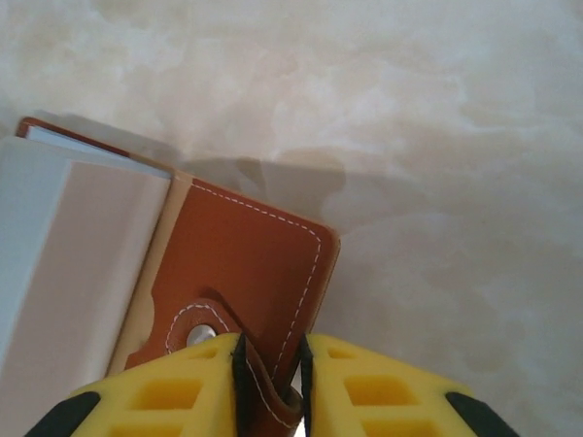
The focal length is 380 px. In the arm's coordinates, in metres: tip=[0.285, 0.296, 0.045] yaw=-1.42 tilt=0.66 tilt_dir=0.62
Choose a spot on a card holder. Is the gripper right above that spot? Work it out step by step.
Card holder: at (244, 252)
Where the gripper would land: (274, 352)
Offset right in the picture ≈ -0.010 m
Offset up in the picture ≈ 0.024 m
Picture right, in the arm's axes = (cos(yaw), sin(yaw)) = (cos(-1.42), sin(-1.42)) = (0.150, -0.989)
Picture up, in the arm's axes = (-sin(yaw), cos(yaw)) = (0.989, 0.150)
Move = offset right × picture right + offset up × picture up = -0.010 × (0.150, -0.989) + 0.024 × (0.989, 0.150) = (0.022, 0.013) m
New position = tip + move = (0.285, 0.296) + (0.022, 0.013) = (0.307, 0.309) m
Length of the move = √(0.022² + 0.013²) = 0.026 m
Lined up (within 0.02 m)? 0.026 ≥ 0.02, so no
